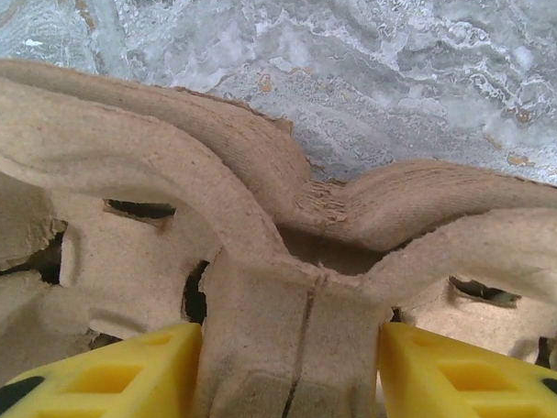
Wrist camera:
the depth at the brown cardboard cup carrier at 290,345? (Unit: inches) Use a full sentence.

The camera is separated from the brown cardboard cup carrier at 290,345 by 2.5 inches.

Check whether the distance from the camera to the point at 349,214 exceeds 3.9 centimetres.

Yes.

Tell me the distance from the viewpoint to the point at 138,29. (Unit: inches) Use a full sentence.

Seen from the camera, the point at 138,29 lies at a depth of 7.8 inches.

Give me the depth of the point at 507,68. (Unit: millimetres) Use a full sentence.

From the viewpoint of this photo, the point at 507,68 is 158 millimetres away.

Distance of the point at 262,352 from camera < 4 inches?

Yes.

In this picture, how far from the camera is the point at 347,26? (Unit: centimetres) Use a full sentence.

The depth of the point at 347,26 is 17.1 centimetres.

